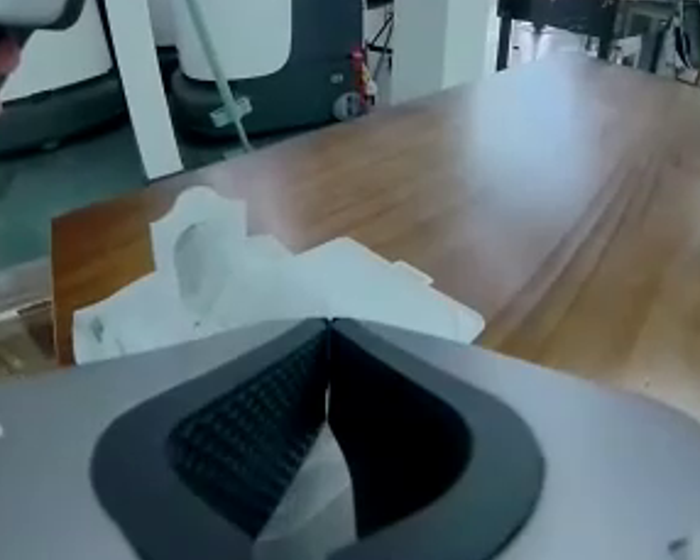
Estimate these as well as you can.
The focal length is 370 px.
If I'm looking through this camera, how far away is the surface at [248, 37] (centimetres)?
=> 93.9 cm
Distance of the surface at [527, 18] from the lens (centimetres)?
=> 105.3 cm
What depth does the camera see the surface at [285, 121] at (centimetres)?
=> 116.0 cm
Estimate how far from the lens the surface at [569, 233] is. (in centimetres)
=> 26.2 cm
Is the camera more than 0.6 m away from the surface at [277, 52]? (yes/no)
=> Yes
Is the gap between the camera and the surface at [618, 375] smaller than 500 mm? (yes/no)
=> Yes
